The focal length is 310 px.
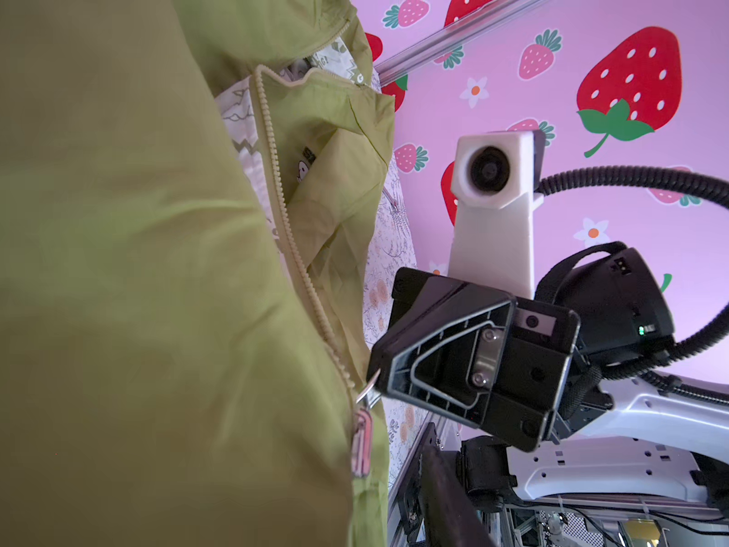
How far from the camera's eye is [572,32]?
2.050ft

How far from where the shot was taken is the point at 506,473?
406mm

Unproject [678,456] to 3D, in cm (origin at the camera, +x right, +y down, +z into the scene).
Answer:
(34.3, 18.6, 31.1)

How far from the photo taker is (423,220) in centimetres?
78.0

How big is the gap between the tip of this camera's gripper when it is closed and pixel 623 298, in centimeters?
18.6

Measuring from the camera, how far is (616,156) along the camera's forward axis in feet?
1.967

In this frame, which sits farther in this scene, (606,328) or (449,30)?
(449,30)

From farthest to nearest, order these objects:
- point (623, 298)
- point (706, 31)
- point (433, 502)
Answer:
1. point (706, 31)
2. point (623, 298)
3. point (433, 502)

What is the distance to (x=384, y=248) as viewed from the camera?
1.806 feet

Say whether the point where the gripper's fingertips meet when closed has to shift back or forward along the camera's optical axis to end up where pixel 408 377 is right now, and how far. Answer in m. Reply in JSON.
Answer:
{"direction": "forward", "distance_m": 0.024}

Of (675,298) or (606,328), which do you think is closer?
(606,328)

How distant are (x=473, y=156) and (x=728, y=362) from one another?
2.529 ft

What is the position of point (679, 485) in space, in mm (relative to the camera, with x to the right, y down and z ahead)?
(337, 211, 303)

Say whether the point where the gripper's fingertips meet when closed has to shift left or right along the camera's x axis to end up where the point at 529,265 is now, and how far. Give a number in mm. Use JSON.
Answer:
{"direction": "right", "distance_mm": 84}

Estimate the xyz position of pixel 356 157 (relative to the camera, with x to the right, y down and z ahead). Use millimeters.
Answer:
(-8, -125, 360)

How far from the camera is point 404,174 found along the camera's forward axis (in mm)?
795

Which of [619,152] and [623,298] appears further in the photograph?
[619,152]

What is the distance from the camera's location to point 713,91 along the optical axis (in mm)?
535

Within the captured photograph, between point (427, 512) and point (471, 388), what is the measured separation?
82 mm

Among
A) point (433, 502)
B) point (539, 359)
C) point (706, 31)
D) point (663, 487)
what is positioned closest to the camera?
point (433, 502)

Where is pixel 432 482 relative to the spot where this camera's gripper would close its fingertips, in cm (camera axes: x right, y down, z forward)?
(1.5, -0.4, -1.5)

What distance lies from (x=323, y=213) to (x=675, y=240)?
0.692m

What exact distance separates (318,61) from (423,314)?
35.4 cm

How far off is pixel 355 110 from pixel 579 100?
1.723 feet

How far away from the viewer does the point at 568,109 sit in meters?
0.633

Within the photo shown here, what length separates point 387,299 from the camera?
1.685ft

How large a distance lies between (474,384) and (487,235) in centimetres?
7.5
